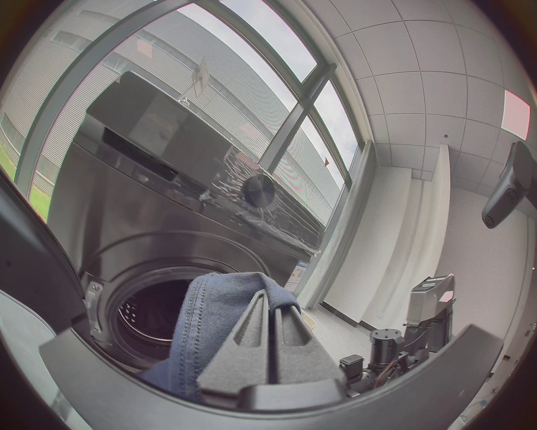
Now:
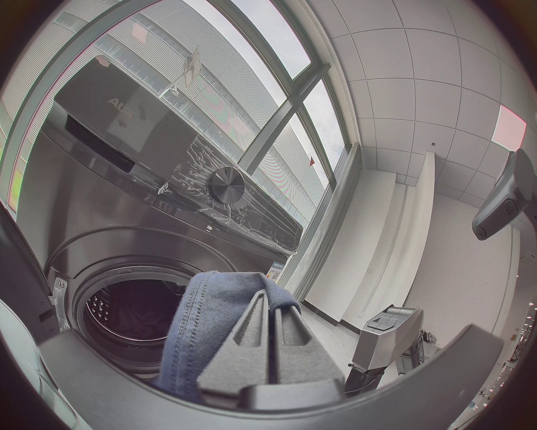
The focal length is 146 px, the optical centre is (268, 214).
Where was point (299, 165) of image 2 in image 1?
[314, 167]
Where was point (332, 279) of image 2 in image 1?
[351, 279]
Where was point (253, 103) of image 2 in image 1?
[265, 108]
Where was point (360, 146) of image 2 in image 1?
[373, 144]
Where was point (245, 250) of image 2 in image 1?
[275, 250]
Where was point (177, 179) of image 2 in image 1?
[217, 186]
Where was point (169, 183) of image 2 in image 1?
[210, 190]
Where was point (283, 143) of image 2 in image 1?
[296, 146]
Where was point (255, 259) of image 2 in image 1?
[284, 258]
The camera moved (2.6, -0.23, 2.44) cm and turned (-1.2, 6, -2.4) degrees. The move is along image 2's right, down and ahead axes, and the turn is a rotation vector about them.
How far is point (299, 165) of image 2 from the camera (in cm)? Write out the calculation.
In image 1: (314, 167)
Lens distortion: small
Without the rotation = (314, 167) rotated by (1.2, -6, 2.4) degrees = (300, 167)
Shift in y = 167 - 165 = 2 px, too small to triangulate
Depth ~ 163.1 cm
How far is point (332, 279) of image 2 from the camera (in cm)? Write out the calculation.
In image 1: (351, 279)
Lens distortion: too large to triangulate
Depth ~ 219.9 cm
